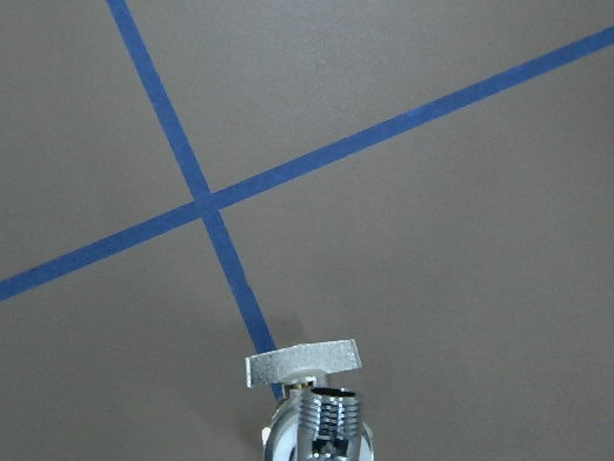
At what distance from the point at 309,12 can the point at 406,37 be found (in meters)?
0.057

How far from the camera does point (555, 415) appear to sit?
0.909ft

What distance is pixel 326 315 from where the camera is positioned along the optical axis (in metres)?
0.282

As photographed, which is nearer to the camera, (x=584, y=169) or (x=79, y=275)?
(x=79, y=275)

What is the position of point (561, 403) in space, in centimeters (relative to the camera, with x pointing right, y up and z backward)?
(12.9, -8.8, -27.8)

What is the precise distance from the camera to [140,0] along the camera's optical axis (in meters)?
0.311

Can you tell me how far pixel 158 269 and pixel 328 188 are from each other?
0.101m

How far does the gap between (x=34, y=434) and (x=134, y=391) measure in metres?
0.053

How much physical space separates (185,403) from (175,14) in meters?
0.216

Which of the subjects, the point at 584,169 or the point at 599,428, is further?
the point at 584,169

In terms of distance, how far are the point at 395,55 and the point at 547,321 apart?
0.167 m

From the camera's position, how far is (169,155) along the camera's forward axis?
0.295 metres

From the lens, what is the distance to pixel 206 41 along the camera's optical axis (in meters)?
0.308

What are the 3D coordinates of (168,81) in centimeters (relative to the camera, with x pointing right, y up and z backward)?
(-7.8, 8.4, -30.3)

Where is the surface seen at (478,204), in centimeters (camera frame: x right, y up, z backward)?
(9.2, 1.4, -29.6)

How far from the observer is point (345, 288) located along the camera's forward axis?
0.936ft

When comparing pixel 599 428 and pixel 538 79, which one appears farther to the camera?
pixel 538 79

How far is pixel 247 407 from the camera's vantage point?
0.273m

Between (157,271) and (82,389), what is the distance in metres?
0.069

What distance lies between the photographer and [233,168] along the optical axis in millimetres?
295

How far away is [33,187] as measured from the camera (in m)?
0.289
